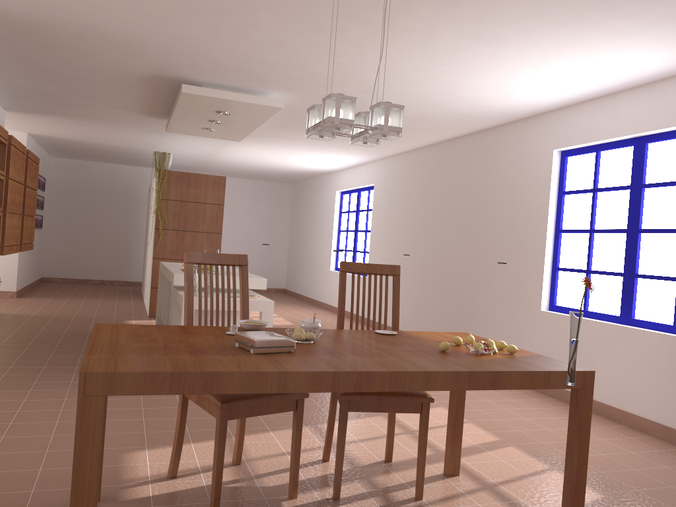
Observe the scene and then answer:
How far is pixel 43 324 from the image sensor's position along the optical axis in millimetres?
6690

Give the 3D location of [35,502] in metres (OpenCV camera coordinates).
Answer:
(-1.23, 1.02, 2.39)

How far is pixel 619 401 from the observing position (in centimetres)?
434

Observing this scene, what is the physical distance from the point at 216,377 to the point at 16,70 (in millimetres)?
4773

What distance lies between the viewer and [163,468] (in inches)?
112

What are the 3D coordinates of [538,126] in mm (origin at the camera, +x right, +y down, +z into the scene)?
(1854, -1176, 5416)

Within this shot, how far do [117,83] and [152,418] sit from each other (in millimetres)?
3311

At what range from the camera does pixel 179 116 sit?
6.05 m

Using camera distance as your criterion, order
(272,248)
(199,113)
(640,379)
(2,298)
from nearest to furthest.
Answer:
(640,379) < (199,113) < (2,298) < (272,248)

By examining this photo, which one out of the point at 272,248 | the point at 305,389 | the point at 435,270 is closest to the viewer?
the point at 305,389

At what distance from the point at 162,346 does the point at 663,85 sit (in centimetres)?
392

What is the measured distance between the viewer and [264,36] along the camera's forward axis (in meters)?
3.91

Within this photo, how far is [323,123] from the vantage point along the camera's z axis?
7.29 feet

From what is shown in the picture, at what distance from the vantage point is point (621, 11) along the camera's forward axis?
3.12m

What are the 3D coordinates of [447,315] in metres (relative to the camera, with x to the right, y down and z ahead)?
(1.25, 0.71, 6.70)

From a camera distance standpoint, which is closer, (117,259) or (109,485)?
(109,485)

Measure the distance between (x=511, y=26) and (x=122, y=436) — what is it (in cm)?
322

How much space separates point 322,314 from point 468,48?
6.45 metres

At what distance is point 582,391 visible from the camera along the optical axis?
86.7 inches

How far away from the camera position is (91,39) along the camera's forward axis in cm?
424

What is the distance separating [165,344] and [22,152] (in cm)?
546

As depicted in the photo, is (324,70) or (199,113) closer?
(324,70)

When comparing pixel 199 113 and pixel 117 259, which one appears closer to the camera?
pixel 199 113
